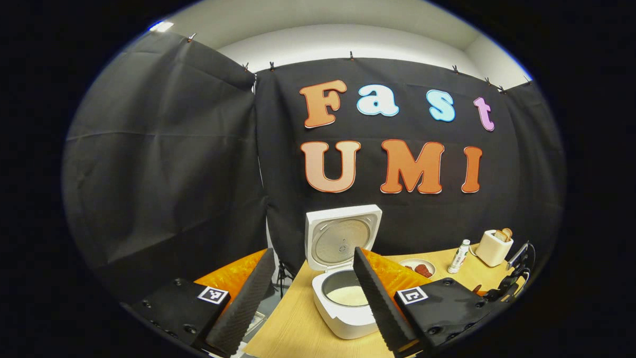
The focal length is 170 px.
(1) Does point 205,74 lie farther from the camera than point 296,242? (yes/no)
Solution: No.
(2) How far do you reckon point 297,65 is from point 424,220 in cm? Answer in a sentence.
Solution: That's roughly 129.7 centimeters.
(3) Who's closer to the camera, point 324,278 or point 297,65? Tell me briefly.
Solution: Point 324,278, it seems.
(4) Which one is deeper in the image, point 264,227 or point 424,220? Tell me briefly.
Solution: Looks like point 264,227.
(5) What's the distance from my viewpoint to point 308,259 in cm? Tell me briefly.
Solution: 40.9 centimeters from the camera.
